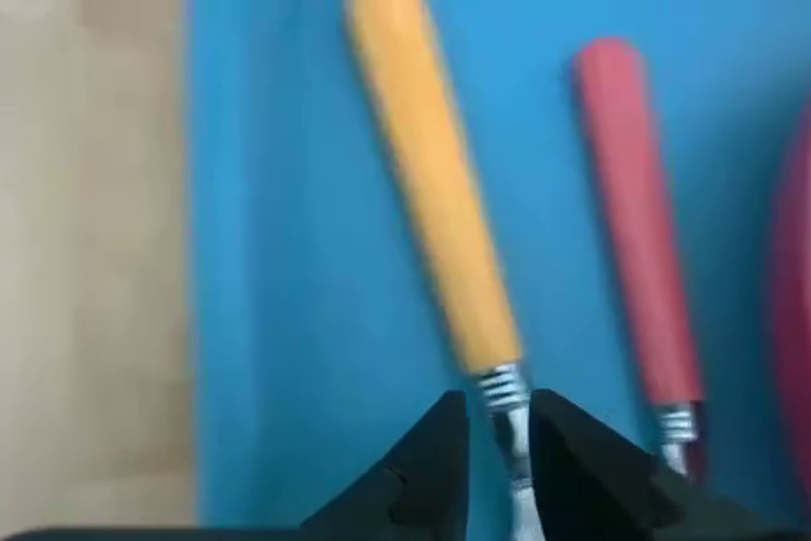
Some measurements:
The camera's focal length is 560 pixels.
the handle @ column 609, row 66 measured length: 9.3 cm
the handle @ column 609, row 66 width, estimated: 1.5 cm
